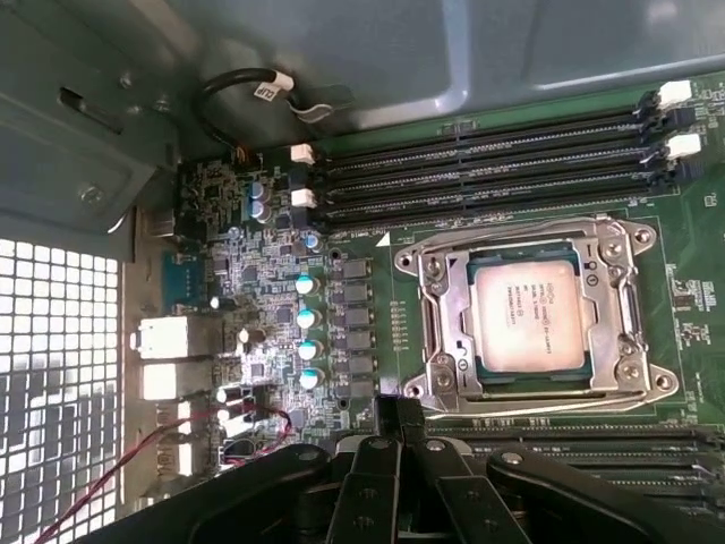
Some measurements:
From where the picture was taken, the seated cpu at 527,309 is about 17.4 cm away.
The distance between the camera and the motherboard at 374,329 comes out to 19.6 cm.
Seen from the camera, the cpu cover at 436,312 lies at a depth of 18.6 cm.
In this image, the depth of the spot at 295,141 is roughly 21.5 cm.
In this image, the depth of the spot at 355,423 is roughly 19.3 cm.
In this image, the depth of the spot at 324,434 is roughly 19.6 cm.
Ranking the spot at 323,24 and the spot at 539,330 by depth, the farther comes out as the spot at 539,330.
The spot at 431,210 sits 19.5 cm from the camera.
